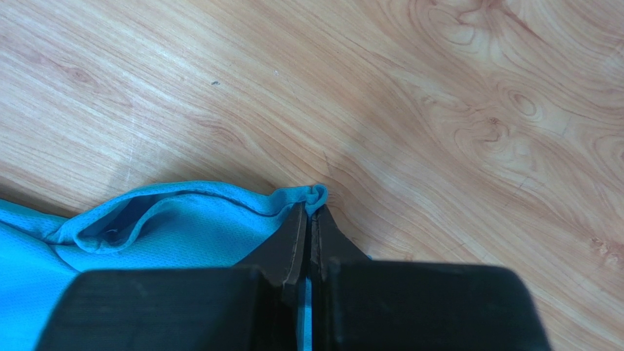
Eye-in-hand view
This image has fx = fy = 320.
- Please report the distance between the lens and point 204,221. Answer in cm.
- Depth: 15.3 cm.
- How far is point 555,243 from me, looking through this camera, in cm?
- I'd say 16.4 cm.
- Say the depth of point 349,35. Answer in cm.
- Depth: 13.0 cm.
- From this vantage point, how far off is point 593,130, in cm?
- Maybe 14.5 cm.
